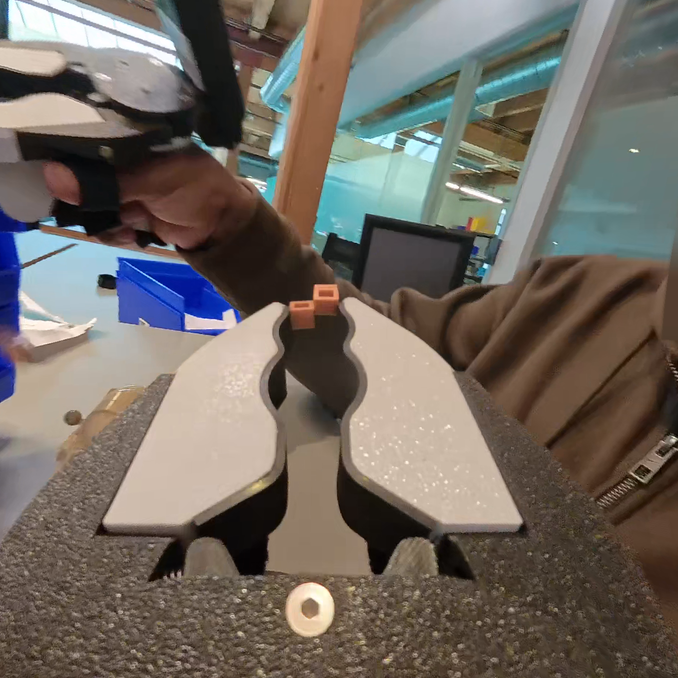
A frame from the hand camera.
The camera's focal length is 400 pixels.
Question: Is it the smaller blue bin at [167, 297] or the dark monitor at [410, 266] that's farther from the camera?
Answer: That would be the dark monitor.

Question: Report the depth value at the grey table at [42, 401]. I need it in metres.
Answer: I'd estimate 0.347 m.

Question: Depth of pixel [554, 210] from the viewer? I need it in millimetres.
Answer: I'd estimate 2138 mm.

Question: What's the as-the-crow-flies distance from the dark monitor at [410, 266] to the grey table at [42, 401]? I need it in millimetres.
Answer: That's roughly 755 mm.

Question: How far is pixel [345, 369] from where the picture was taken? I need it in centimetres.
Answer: Pixel [345, 369] sits about 41.3 cm away.

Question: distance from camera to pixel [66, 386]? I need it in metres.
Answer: Pixel [66, 386] sits about 0.381 m away.

